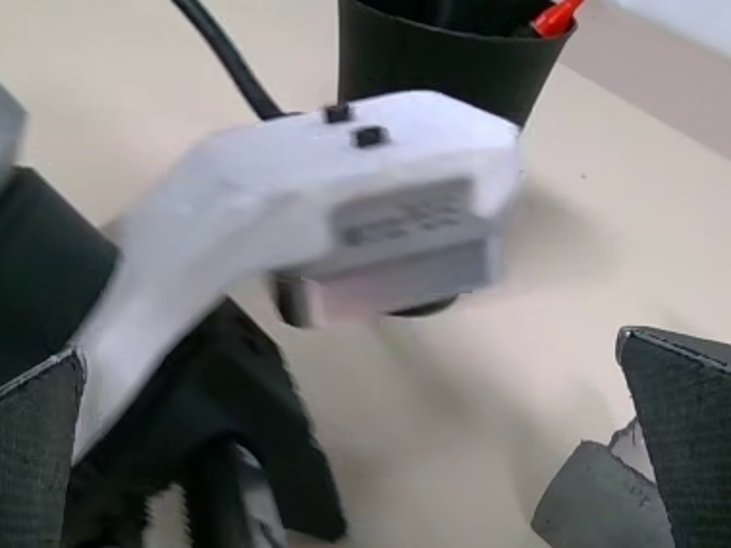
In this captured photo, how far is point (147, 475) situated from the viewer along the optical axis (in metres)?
0.13

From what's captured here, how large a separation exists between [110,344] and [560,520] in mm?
151

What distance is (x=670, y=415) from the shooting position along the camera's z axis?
0.310 feet

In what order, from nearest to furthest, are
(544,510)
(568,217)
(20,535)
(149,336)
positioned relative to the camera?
(20,535) < (149,336) < (544,510) < (568,217)

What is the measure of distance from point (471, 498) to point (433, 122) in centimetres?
13.9

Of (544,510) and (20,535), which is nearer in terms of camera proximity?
(20,535)

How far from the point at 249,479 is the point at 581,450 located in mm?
107

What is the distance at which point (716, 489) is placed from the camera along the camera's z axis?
0.275ft

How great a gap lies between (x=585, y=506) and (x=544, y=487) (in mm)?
30

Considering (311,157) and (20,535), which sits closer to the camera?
(20,535)

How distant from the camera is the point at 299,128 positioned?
13.6 cm

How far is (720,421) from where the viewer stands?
8.4cm

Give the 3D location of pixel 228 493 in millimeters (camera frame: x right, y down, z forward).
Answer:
(-24, 39, 131)

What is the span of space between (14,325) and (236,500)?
0.157 ft

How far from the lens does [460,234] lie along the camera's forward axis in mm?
129

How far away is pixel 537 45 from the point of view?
0.26 m

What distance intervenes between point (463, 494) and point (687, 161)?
32.2 centimetres

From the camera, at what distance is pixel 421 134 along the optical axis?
0.13m

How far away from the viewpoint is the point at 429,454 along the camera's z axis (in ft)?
0.80

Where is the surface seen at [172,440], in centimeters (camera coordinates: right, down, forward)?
(-3.5, 3.0, 13.5)

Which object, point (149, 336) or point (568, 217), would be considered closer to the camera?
point (149, 336)

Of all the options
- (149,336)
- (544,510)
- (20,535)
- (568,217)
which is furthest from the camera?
(568,217)

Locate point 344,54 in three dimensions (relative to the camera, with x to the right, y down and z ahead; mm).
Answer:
(-8, -76, 270)
